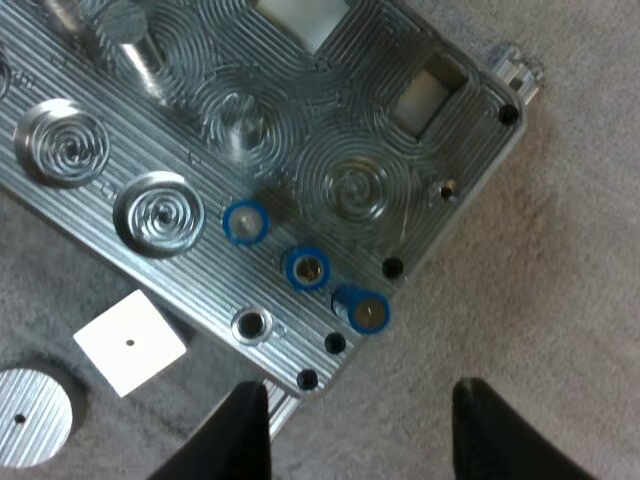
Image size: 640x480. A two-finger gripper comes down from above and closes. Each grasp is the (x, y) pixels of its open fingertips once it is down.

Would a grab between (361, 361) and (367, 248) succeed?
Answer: Yes

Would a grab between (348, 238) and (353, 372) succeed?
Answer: No

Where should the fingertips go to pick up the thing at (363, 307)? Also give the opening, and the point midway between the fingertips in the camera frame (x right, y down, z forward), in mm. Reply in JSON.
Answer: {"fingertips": [[332, 343], [378, 267]], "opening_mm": 40, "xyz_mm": [13, 25, 277]}

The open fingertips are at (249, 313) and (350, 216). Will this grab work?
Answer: Yes

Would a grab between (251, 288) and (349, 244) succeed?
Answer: Yes

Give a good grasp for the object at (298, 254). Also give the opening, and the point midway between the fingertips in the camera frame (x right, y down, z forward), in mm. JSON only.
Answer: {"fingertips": [[246, 303], [354, 228]], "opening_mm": 59, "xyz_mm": [-12, 7, 272]}

